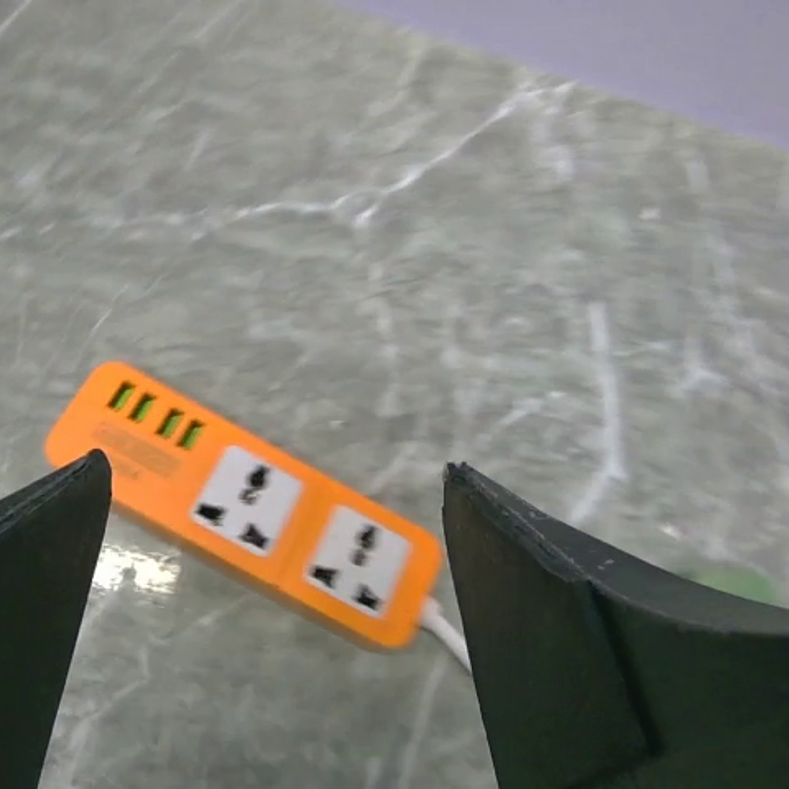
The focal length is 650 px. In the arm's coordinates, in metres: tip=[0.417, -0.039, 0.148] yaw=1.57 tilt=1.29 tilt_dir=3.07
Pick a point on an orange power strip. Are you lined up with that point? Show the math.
Orange power strip: pixel (245, 502)
Spot straight below the gripper: (221, 550)
Gap right in the picture ≈ 0.009 m
Gap up in the picture ≈ 0.019 m
Picture right, in the arm's axes = (cos(yaw), sin(yaw)) = (cos(1.57), sin(1.57)) = (0.001, 1.000)
Picture up, in the arm's axes = (-sin(yaw), cos(yaw)) = (-1.000, 0.001)
Move = gap right * picture right + gap up * picture up = 0.009 * (0.001, 1.000) + 0.019 * (-1.000, 0.001) = (-0.019, 0.009) m
Goal = tip + move = (0.417, -0.039) + (-0.019, 0.009) = (0.398, -0.030) m
Length of the move = sqrt((-0.019)^2 + 0.009^2) = 0.021 m
Lined up (within 0.02 m)? 0.021 >= 0.02, so no
